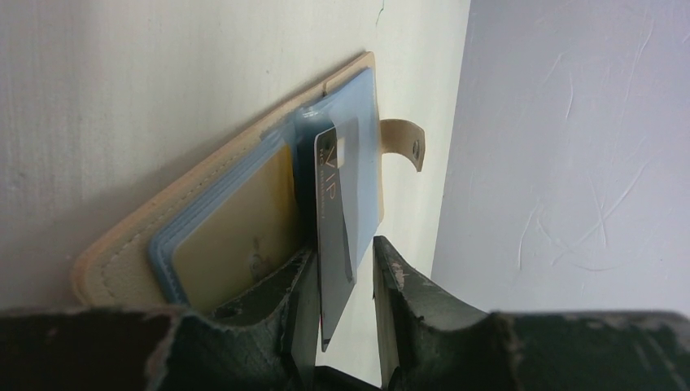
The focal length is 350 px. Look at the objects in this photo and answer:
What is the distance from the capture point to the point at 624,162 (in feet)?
1.633

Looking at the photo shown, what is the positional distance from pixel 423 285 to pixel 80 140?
0.259ft

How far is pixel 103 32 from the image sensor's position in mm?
63

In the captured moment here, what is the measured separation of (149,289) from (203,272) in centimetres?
1.3

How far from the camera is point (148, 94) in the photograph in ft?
0.239

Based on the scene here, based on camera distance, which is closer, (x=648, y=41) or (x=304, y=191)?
(x=304, y=191)

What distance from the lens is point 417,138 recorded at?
0.185 meters

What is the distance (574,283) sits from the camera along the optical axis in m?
0.544

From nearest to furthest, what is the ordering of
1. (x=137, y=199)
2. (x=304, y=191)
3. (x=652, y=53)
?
(x=137, y=199) → (x=304, y=191) → (x=652, y=53)

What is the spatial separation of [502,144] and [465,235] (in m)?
0.163

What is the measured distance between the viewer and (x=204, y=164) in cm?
8.9

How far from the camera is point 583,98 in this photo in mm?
508

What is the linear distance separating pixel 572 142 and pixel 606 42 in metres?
0.143

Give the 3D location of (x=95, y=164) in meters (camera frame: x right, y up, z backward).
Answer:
(-0.048, 0.006, -0.065)

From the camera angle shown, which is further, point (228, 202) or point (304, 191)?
point (304, 191)

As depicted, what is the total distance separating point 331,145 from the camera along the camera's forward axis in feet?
0.430

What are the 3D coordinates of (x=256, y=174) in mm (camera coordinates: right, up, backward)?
(-28, 6, -105)

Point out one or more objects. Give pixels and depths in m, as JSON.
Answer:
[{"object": "dark credit card", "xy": [335, 204], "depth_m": 0.141}, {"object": "tan card holder", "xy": [122, 252], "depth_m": 0.073}]
